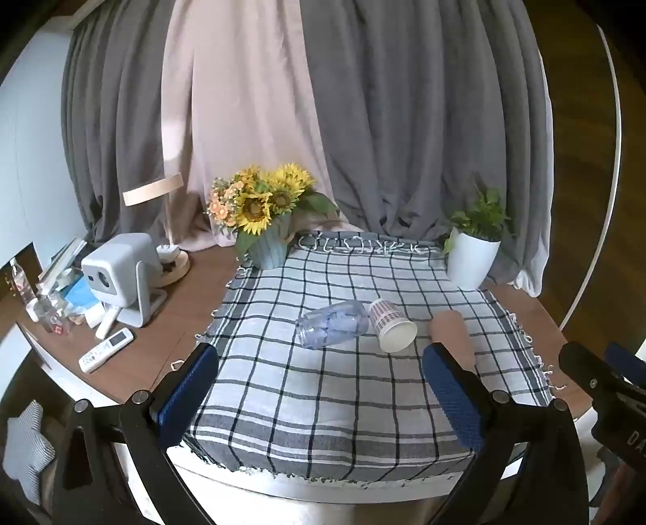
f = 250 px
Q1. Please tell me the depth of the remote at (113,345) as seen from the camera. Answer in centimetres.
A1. roughly 37 cm

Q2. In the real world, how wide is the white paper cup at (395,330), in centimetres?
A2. roughly 6 cm

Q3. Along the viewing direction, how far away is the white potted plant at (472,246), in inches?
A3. roughly 20 in

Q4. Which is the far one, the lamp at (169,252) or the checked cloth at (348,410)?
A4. the lamp

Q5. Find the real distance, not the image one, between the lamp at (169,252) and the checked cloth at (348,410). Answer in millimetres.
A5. roughly 624 mm

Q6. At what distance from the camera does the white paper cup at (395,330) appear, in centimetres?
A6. roughly 39 cm

